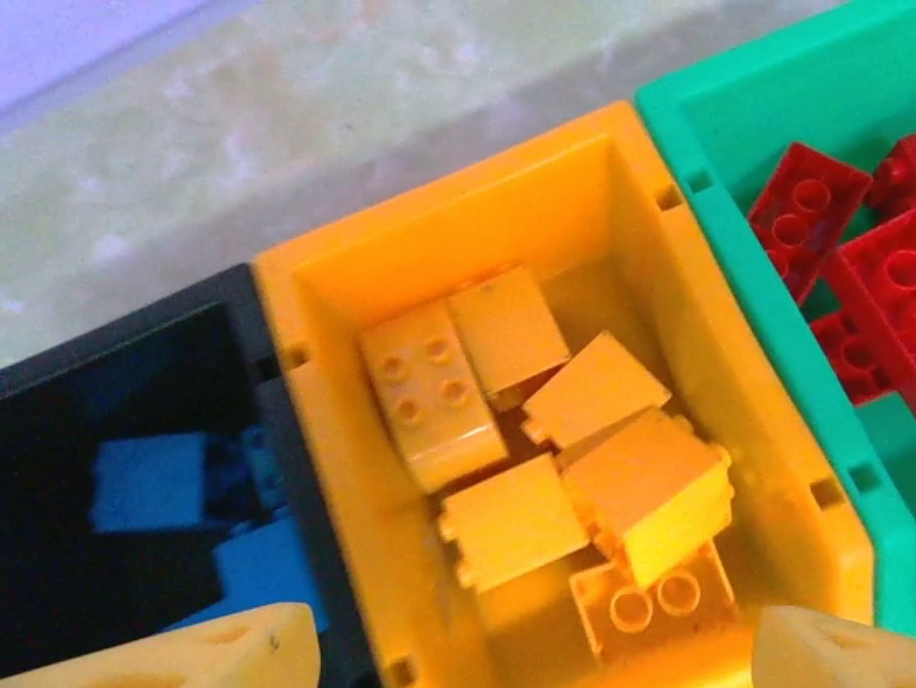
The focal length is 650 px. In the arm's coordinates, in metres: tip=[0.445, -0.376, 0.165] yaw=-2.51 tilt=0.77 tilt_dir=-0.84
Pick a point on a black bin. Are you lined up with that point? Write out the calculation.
Black bin: at (99, 371)
Where the gripper would land, going straight down: (568, 578)
Error right in the picture ≈ -0.140 m
Error up in the picture ≈ 0.058 m
Picture right, in the arm's axes = (cos(yaw), sin(yaw)) = (cos(-2.51), sin(-2.51)) = (-0.807, -0.590)
Picture up, in the arm's axes = (-sin(yaw), cos(yaw)) = (0.590, -0.807)
Move = error right · picture right + error up · picture up = -0.140 · (-0.807, -0.590) + 0.058 · (0.590, -0.807) = (0.147, 0.036) m
New position = tip + move = (0.445, -0.376) + (0.147, 0.036) = (0.592, -0.340) m
Distance to move = √(0.147² + 0.036²) = 0.151 m
Lined up (within 0.02 m)? 0.151 ≥ 0.02, so no
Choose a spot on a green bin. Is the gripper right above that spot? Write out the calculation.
Green bin: at (740, 89)
Where the gripper would land, going straight down: (568, 578)
Error right in the picture ≈ 0.053 m
Error up in the picture ≈ 0.140 m
Picture right, in the arm's axes = (cos(yaw), sin(yaw)) = (cos(-2.51), sin(-2.51)) = (-0.807, -0.590)
Picture up, in the arm's axes = (-sin(yaw), cos(yaw)) = (0.590, -0.807)
Move = error right · picture right + error up · picture up = 0.053 · (-0.807, -0.590) + 0.140 · (0.590, -0.807) = (0.040, -0.144) m
New position = tip + move = (0.445, -0.376) + (0.040, -0.144) = (0.485, -0.520) m
Distance to move = √(0.040² + (-0.144)²) = 0.149 m
Lined up (within 0.02 m)? 0.149 ≥ 0.02, so no
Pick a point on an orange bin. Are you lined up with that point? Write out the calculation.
Orange bin: at (337, 274)
Where the gripper would land, going straight down: (568, 578)
Error right in the picture ≈ -0.067 m
Error up in the picture ≈ 0.088 m
Picture right, in the arm's axes = (cos(yaw), sin(yaw)) = (cos(-2.51), sin(-2.51)) = (-0.807, -0.590)
Picture up, in the arm's axes = (-sin(yaw), cos(yaw)) = (0.590, -0.807)
Move = error right · picture right + error up · picture up = -0.067 · (-0.807, -0.590) + 0.088 · (0.590, -0.807) = (0.106, -0.031) m
New position = tip + move = (0.445, -0.376) + (0.106, -0.031) = (0.551, -0.407) m
Distance to move = √(0.106² + (-0.031)²) = 0.110 m
Lined up (within 0.02 m)? 0.110 ≥ 0.02, so no
